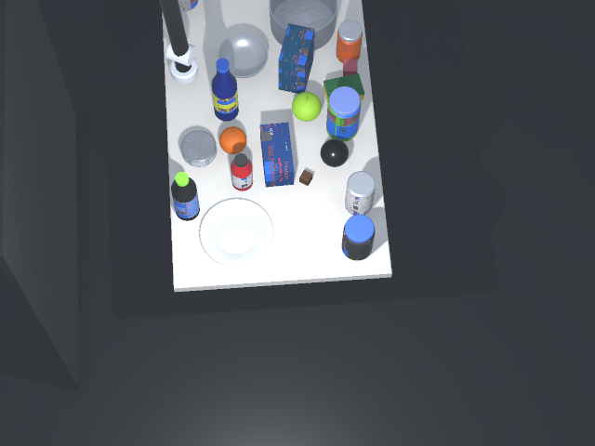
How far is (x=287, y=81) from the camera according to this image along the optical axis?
121.25 inches

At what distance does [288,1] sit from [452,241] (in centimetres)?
99.1

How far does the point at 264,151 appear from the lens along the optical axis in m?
2.981

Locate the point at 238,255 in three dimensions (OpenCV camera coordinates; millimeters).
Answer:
(-138, 77, 2954)

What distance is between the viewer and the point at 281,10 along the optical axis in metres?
3.213

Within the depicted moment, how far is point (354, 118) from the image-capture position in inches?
117.15

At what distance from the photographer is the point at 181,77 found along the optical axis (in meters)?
3.104

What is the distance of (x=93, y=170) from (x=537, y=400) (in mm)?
1504

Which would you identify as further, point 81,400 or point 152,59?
point 152,59

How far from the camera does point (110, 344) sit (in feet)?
12.095

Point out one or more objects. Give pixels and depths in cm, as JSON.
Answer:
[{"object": "bowl", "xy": [244, 54], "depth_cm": 316.3}, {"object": "ball", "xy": [334, 152], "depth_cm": 299.5}]

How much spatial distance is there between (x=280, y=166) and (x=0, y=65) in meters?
0.675

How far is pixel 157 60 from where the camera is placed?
159.28 inches

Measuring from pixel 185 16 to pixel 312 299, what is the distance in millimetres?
981

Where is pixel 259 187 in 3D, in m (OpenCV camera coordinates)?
(-0.090, -0.086, 3.030)

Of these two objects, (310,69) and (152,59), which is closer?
(310,69)

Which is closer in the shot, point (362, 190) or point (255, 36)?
point (362, 190)

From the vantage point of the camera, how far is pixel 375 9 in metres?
4.127
